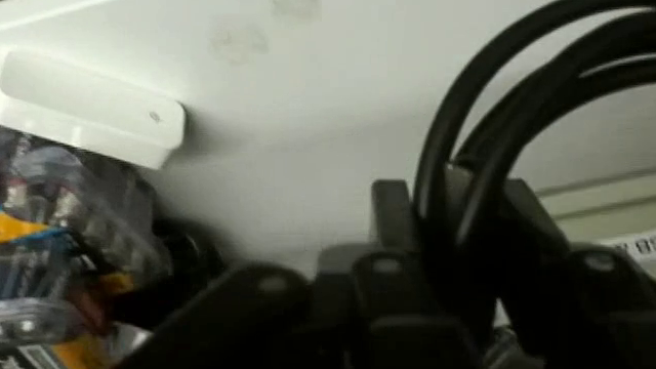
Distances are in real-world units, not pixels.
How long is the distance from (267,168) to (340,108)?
2.07 inches

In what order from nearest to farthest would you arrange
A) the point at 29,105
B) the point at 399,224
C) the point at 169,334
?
the point at 169,334
the point at 399,224
the point at 29,105

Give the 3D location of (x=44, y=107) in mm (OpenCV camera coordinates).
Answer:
(-105, -29, 278)

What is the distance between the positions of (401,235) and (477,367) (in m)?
0.052

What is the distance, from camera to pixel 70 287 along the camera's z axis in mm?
298

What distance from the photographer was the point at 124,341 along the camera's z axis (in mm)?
330

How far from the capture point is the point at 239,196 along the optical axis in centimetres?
37.1

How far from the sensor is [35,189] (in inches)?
11.51

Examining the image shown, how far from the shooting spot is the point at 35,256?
0.964 feet

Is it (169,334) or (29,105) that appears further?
(29,105)

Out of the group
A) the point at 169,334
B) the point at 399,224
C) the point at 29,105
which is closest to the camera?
the point at 169,334

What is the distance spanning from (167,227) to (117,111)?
0.347ft

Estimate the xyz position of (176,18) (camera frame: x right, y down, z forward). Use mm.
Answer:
(-57, -62, 282)

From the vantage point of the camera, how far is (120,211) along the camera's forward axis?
0.316m

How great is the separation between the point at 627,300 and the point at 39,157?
0.791 feet

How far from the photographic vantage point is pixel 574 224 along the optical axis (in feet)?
1.022

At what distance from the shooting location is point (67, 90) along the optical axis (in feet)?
0.942

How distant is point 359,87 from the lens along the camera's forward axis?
1.037 ft

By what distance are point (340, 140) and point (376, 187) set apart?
7.06 inches

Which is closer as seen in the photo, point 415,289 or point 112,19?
point 415,289

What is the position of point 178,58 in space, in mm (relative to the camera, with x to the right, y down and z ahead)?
(-59, -50, 297)

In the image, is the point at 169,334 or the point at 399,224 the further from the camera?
the point at 399,224
